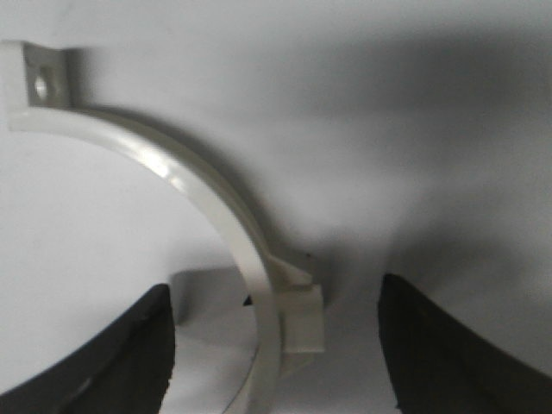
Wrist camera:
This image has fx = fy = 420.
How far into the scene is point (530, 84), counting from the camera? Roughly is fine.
0.12m.
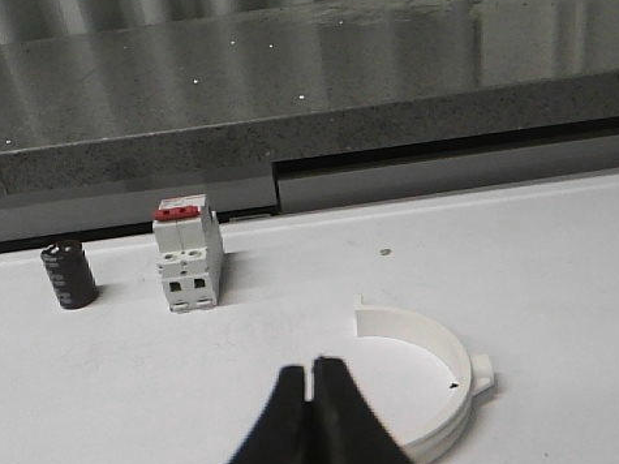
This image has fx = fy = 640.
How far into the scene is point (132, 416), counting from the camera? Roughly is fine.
0.39m.
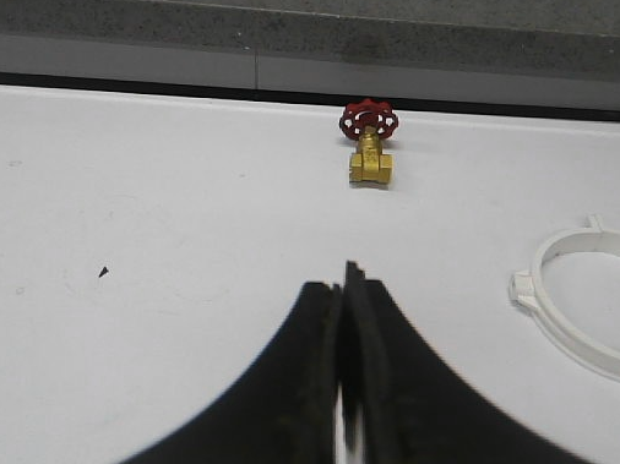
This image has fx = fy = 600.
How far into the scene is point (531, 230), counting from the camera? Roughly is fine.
0.47m.
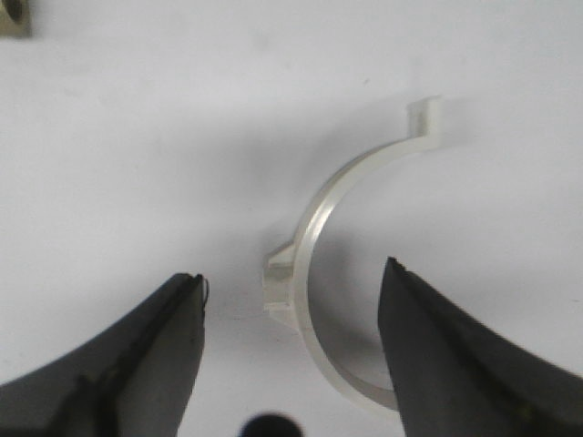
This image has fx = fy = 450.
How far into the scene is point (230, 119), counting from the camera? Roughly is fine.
0.19m.
